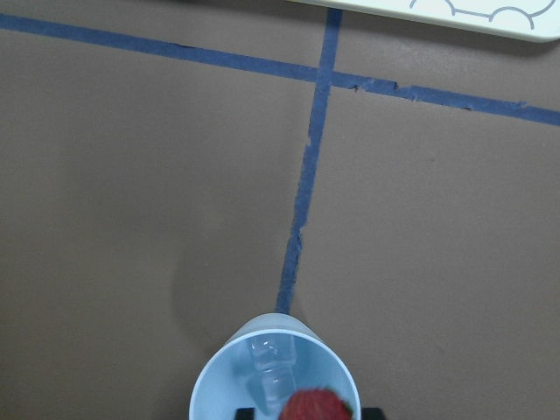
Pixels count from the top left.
Give the depth of the spot at (538, 183) relative to the camera.
1: 11 in
2: 5 in
1
how far the spot at (48, 272) from the spot at (493, 339)
1: 73 in
2: 40 in
3: 21 in
4: 12 in
4
From this vantage point, how far off is the spot at (276, 57)?
1: 41 in
2: 11 in
3: 21 in
4: 80 in
2
Find the distance between the spot at (98, 123) and the camera.
1: 5 in
2: 11 in
2
